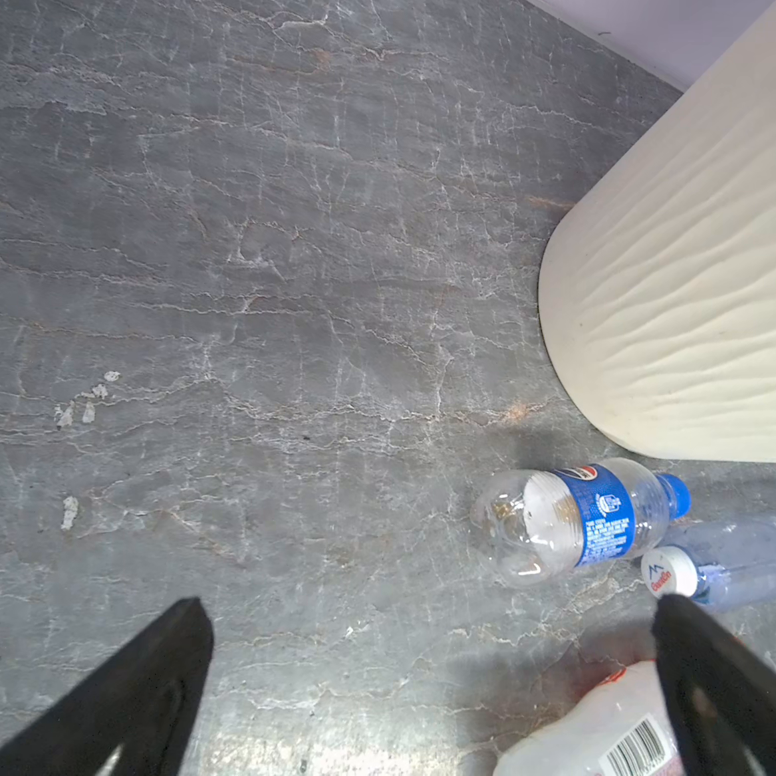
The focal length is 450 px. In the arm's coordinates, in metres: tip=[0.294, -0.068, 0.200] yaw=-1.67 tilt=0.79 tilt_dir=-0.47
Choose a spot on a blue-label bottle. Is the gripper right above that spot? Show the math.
Blue-label bottle: at (581, 520)
Going straight down, the gripper lands at: (307, 546)
Gap right in the image ≈ 0.148 m
Gap up in the image ≈ 0.014 m
Image right, in the arm's axes = (cos(yaw), sin(yaw)) = (cos(-1.67), sin(-1.67)) = (-0.099, -0.995)
Image up, in the arm's axes = (-sin(yaw), cos(yaw)) = (0.995, -0.099)
Move = gap right × image right + gap up × image up = 0.148 × (-0.099, -0.995) + 0.014 × (0.995, -0.099) = (-0.001, -0.149) m
Goal = tip + move = (0.294, -0.068) + (-0.001, -0.149) = (0.293, -0.217) m
Distance to move = √((-0.001)² + (-0.149)²) = 0.149 m
Lined up (within 0.02 m)? 0.149 ≥ 0.02, so no
